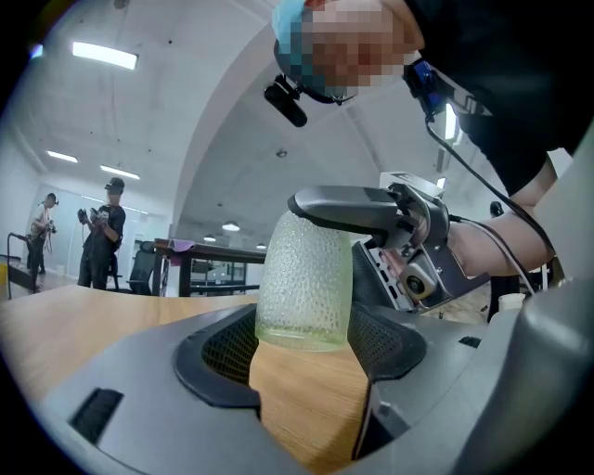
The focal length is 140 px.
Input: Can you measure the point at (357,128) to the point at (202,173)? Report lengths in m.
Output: 3.82 metres.
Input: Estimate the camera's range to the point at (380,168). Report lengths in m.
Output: 3.20 metres.
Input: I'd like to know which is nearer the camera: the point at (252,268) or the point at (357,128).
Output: The point at (357,128).
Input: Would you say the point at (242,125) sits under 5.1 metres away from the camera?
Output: Yep.
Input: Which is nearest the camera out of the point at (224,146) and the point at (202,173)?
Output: The point at (224,146).
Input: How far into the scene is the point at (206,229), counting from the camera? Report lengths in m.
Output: 5.54 metres.
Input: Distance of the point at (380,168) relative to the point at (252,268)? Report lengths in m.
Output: 6.43 metres.
